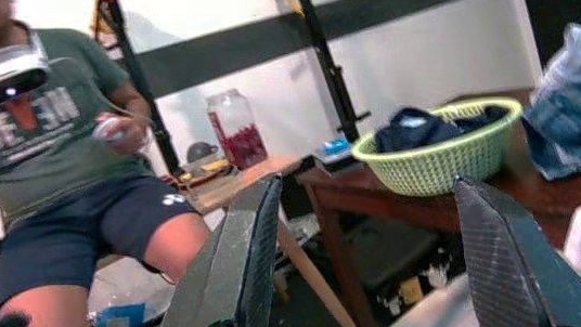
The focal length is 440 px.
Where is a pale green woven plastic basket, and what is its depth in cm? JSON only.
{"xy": [420, 172], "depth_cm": 59.0}
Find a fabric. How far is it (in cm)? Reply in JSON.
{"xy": [56, 246], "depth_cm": 88.8}
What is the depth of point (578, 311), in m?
0.067
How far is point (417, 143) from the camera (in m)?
0.693
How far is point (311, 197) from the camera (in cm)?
105.8
